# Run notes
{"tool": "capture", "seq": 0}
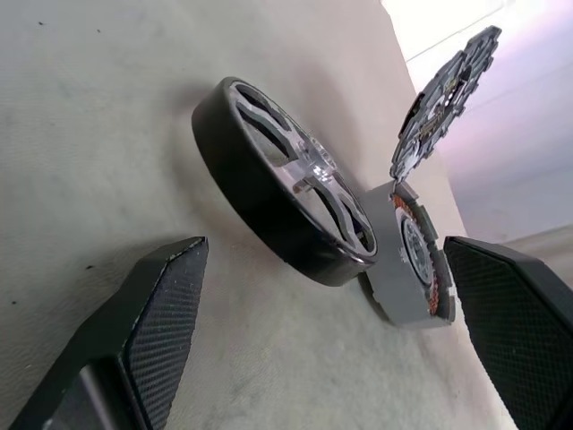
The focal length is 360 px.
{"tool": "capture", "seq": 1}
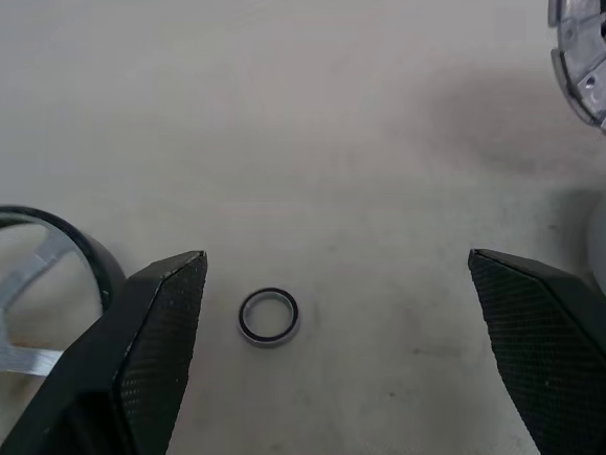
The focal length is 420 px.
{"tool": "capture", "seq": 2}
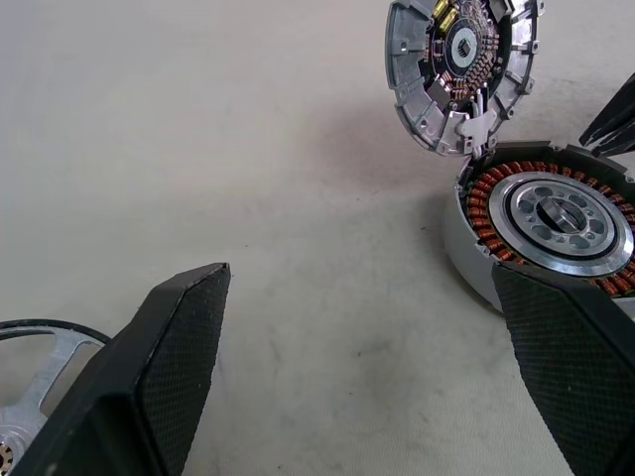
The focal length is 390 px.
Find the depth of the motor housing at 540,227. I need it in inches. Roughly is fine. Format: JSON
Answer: {"answer_in": 7}
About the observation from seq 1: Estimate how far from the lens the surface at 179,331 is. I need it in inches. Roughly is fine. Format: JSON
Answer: {"answer_in": 3}
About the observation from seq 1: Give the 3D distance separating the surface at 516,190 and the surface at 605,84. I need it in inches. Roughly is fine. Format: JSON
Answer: {"answer_in": 2}
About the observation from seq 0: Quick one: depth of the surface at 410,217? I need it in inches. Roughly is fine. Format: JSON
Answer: {"answer_in": 9}
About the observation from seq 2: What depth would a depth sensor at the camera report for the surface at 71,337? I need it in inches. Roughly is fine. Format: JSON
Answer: {"answer_in": 5}
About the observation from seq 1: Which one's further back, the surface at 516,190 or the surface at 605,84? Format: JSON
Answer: {"answer": "surface at 516,190"}
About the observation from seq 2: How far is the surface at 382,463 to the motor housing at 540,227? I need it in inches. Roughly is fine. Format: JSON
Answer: {"answer_in": 5}
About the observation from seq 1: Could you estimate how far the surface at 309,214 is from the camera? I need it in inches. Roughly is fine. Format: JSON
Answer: {"answer_in": 6}
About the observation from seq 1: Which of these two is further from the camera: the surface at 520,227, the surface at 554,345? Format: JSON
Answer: {"answer": "surface at 520,227"}
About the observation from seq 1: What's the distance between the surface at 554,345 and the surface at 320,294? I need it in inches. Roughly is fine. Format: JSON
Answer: {"answer_in": 3}
